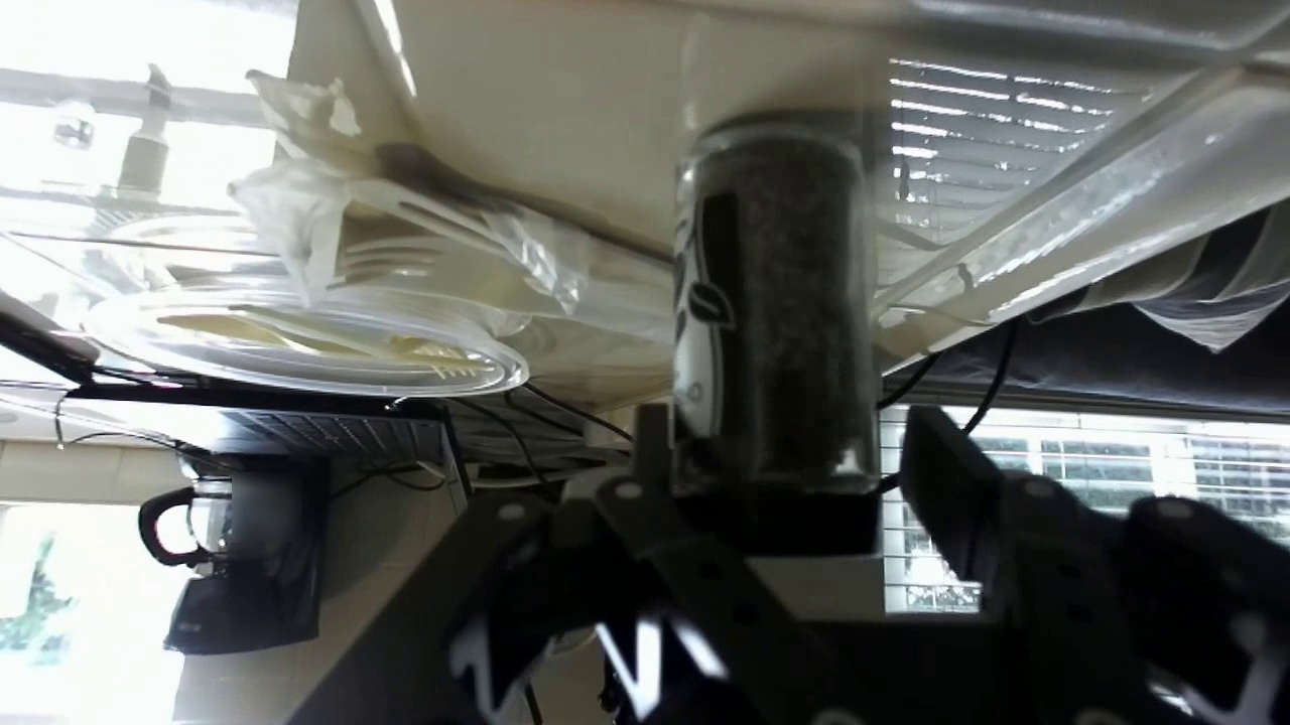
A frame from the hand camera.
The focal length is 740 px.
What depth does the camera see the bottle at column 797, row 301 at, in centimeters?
Around 14.3 centimeters.
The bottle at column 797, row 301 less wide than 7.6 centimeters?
Yes.
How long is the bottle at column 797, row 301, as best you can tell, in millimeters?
Around 77 millimeters.
